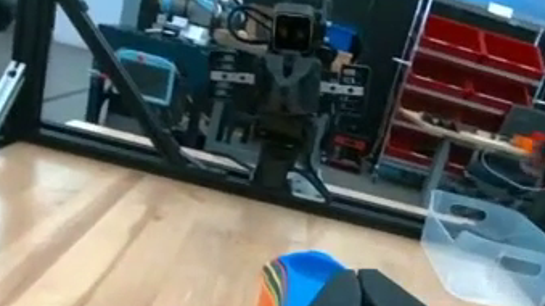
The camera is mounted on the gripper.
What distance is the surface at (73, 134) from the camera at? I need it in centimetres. around 77.1 cm
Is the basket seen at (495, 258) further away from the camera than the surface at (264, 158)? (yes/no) no
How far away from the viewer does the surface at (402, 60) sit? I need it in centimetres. around 385.2 cm
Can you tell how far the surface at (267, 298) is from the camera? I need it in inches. around 15.5 in
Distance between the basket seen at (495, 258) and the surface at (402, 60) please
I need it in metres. around 3.452 m
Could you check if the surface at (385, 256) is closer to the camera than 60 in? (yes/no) yes
